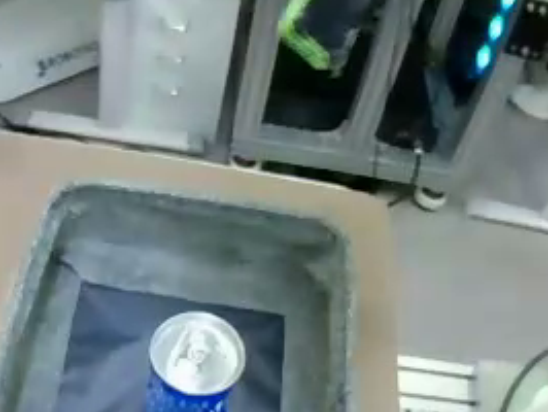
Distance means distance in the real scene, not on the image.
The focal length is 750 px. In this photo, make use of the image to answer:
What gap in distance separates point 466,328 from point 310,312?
1188mm

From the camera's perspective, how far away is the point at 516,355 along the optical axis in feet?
5.305

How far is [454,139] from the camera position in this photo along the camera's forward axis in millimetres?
1780

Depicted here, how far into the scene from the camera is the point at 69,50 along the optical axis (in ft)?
6.305

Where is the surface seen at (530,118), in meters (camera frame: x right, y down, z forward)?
(0.765, -0.265, 2.129)

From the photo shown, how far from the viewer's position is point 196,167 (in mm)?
639

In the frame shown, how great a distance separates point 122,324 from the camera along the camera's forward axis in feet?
1.693

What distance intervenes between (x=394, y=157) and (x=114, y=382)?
1.424 meters

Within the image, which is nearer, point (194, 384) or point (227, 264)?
point (194, 384)

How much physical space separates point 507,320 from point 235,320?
1.286 meters

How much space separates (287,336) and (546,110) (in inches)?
69.39

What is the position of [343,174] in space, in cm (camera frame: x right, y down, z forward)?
(17.6, -8.1, 188.5)

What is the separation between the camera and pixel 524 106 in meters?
2.111

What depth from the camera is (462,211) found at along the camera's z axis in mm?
1866

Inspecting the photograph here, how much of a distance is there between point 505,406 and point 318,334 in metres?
0.256

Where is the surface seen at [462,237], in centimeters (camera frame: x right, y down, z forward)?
(46.7, 7.1, 181.0)

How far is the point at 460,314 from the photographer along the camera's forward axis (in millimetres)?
1663

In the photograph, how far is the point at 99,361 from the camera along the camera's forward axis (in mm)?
495

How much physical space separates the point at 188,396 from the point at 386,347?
22.4 centimetres
